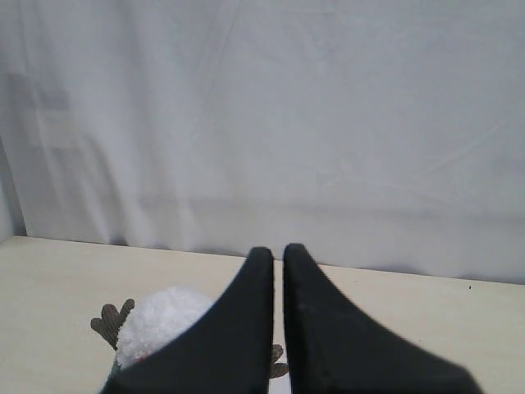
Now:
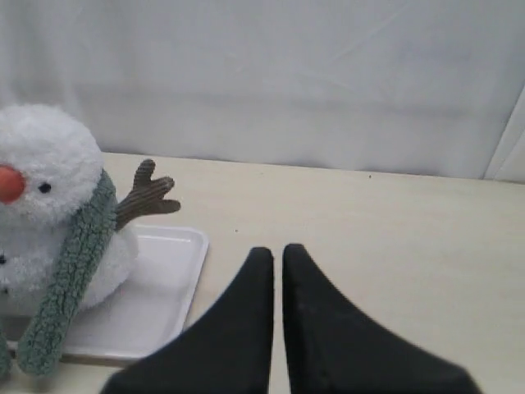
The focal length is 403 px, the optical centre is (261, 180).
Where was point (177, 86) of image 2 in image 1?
[274, 199]
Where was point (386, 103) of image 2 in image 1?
[483, 215]
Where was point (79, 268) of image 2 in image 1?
out of view
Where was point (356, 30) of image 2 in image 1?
[447, 151]
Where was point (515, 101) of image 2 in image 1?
out of view
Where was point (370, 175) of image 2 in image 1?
[470, 284]
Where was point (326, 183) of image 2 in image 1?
[421, 296]
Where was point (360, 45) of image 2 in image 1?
[452, 164]
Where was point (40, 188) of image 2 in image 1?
hidden
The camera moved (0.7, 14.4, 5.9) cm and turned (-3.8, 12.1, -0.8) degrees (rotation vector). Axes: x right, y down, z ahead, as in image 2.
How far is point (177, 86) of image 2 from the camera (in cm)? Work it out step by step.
Same point in image 1: (274, 199)
Lens distortion: small
Corrected for the turn = (274, 199) rotated by (3.8, -12.1, 0.8) degrees = (188, 172)
Shift in y = 172 - 86 = 86 px
Pixels from centre = 172 - 180 = -8 px
Depth = (focal length * move down - pixels from centre * move ahead) / shift = (403 * 14.4 - (-8) * 5.9) / 86 = (5803.2 - (-47.2)) / 86 = 5850.4 / 86 = 68.0 cm
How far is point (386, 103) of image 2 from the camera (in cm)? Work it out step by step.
Same point in image 1: (483, 215)
Lens distortion: small
Corrected for the turn = (483, 215) rotated by (3.8, -12.1, 0.8) degrees = (381, 189)
Shift in y = 189 - 103 = 86 px
Pixels from centre = 189 - 180 = 9 px
Depth = (focal length * move down - pixels from centre * move ahead) / shift = (403 * 14.4 - 9 * 5.9) / 86 = (5803.2 - 53.1) / 86 = 5750.1 / 86 = 66.9 cm
